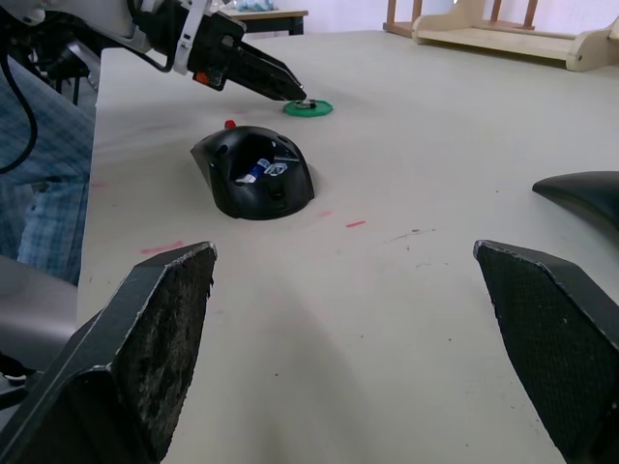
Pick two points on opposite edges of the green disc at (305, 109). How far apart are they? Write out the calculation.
Actual size ≈ 4.9 cm
Opposite edges: (284, 110), (333, 108)
Apparent size = √((333 - 284)² + (110 - 108)²) = 49 px
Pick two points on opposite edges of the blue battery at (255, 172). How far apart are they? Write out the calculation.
Actual size ≈ 1.9 cm
Opposite edges: (243, 183), (267, 162)
Apparent size = √((267 - 243)² + (183 - 162)²) = 32 px
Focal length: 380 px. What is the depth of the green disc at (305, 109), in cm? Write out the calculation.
Distance from the camera = focal length × actual size / apparent size = 380 × 4.9 / 49 = 38.0 cm
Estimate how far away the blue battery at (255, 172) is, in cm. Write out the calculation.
Distance from the camera = focal length × actual size / apparent size = 380 × 1.9 / 32 = 22.6 cm
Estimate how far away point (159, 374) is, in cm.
6.7
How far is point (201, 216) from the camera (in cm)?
23.3
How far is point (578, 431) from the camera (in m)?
0.064
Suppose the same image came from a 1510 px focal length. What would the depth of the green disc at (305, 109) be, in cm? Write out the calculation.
Distance from the camera = focal length × actual size / apparent size = 1510 × 4.9 / 49 = 151.0 cm
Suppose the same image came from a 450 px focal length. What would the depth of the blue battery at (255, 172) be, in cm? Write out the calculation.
Distance from the camera = focal length × actual size / apparent size = 450 × 1.9 / 32 = 26.7 cm
